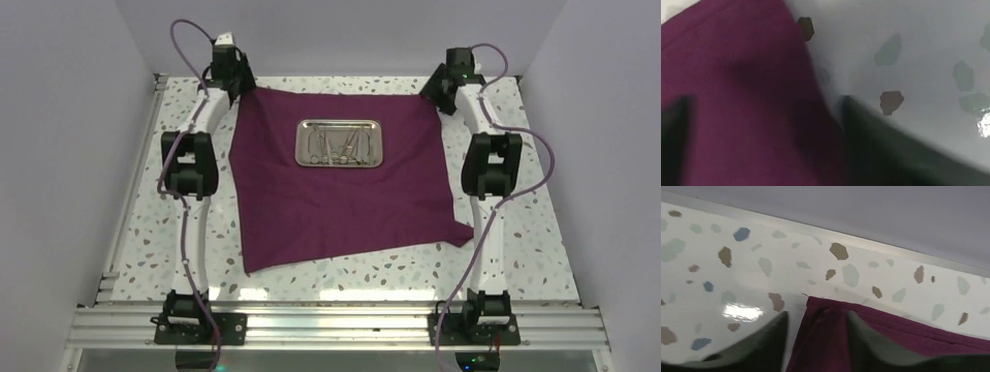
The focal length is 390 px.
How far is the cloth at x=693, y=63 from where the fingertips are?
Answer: 5.0cm
